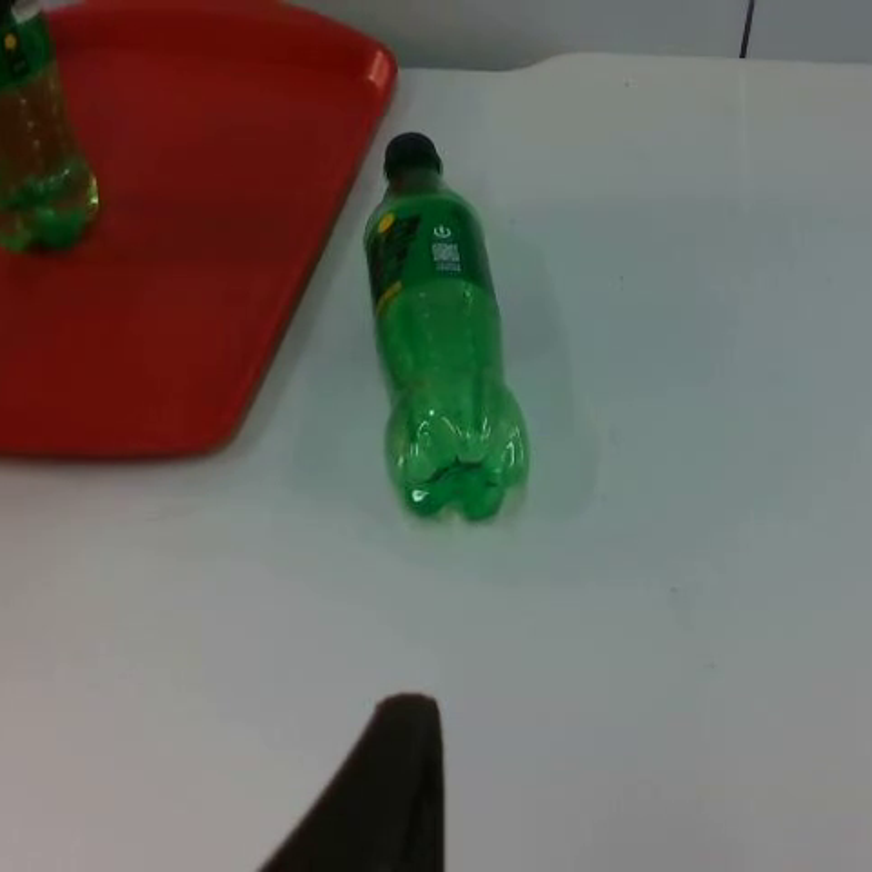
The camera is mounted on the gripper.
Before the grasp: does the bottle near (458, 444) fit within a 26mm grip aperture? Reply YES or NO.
NO.
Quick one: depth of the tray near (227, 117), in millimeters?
Estimated at 684mm.
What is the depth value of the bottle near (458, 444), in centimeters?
Around 45.7cm.
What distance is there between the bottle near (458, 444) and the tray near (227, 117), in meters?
It's about 0.340m.
